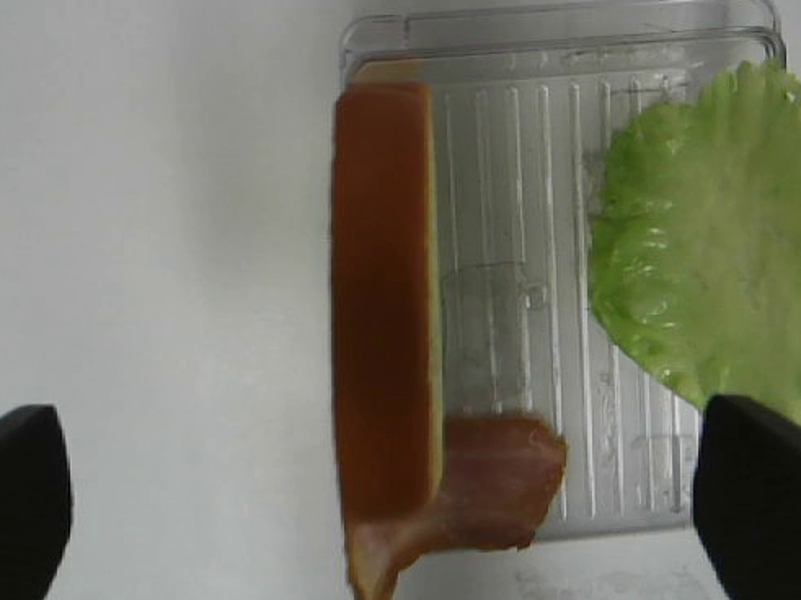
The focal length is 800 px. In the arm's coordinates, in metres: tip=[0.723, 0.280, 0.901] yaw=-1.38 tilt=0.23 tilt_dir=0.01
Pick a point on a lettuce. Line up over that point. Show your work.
Lettuce: at (734, 282)
Where the gripper would land: (372, 400)
Error right in the image: about 0.124 m
Error up in the image: about 0.002 m
Image right, in the arm's axes = (cos(yaw), sin(yaw)) = (cos(-1.38), sin(-1.38)) = (0.190, -0.982)
Image up, in the arm's axes = (-sin(yaw), cos(yaw)) = (0.982, 0.190)
Move = error right * image right + error up * image up = 0.124 * (0.190, -0.982) + 0.002 * (0.982, 0.190) = (0.026, -0.121) m
New position = tip + move = (0.723, 0.280) + (0.026, -0.121) = (0.749, 0.159) m
Distance to move = sqrt(0.026^2 + (-0.121)^2) = 0.124 m
Lined up before moving (within 0.02 m)? 0.124 >= 0.02, so no
